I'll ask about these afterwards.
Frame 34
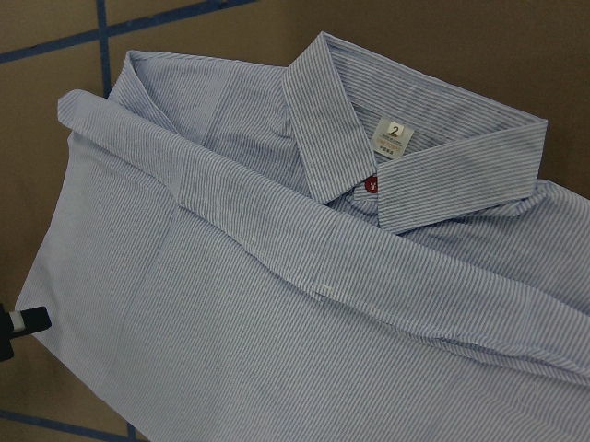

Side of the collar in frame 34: right.
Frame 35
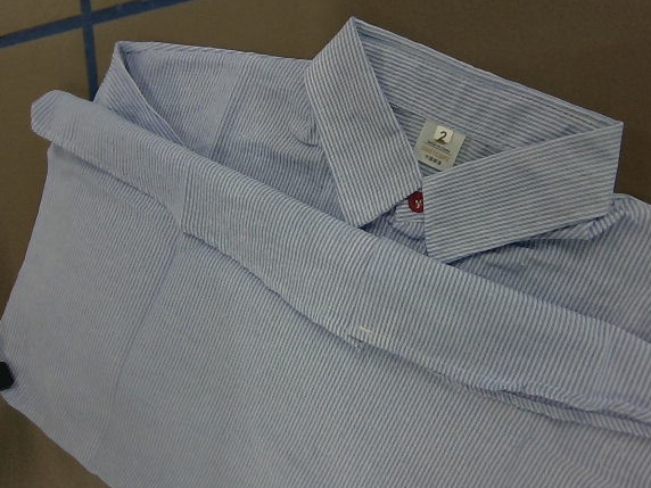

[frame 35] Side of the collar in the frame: right.
